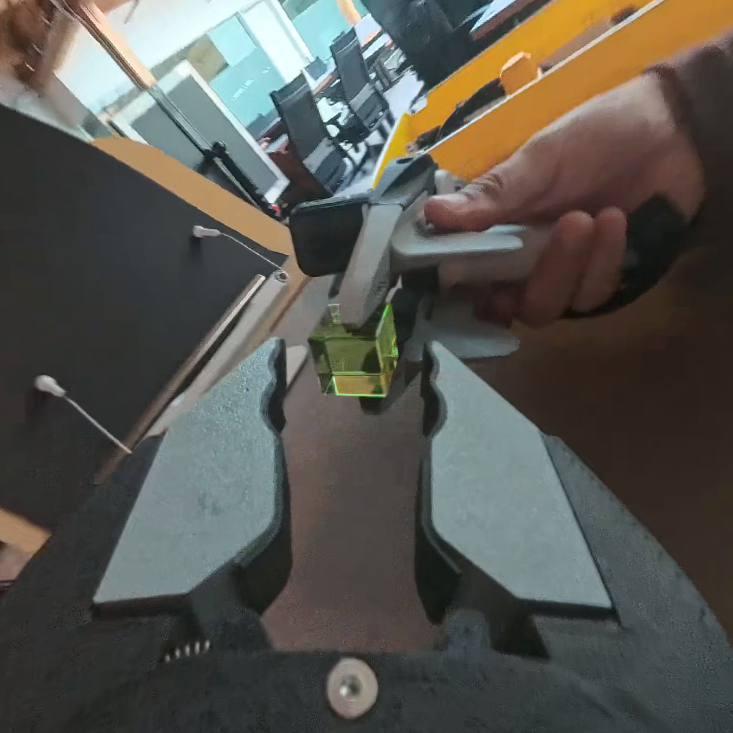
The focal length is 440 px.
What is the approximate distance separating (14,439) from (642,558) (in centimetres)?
34.1

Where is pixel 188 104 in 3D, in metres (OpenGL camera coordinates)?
(-0.364, 0.528, -0.900)

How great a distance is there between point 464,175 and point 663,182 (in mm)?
175

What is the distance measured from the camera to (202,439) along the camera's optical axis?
9.0 centimetres

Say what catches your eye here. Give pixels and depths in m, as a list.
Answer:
- cube (353, 359): 0.143 m
- brown table (680, 483): 0.178 m
- yellow partition (624, 49): 0.280 m

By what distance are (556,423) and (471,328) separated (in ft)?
0.26

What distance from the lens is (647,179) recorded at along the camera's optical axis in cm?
19.8

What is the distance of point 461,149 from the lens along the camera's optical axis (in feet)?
1.10

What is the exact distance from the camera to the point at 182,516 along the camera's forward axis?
7.3cm

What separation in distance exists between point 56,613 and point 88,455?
0.884 feet

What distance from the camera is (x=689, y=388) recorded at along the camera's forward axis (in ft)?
0.67

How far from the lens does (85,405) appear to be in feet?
0.98

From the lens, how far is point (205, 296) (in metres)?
0.37

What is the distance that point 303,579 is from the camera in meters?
0.26

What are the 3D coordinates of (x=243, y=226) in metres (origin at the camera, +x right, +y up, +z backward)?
(-0.121, 0.135, -0.427)
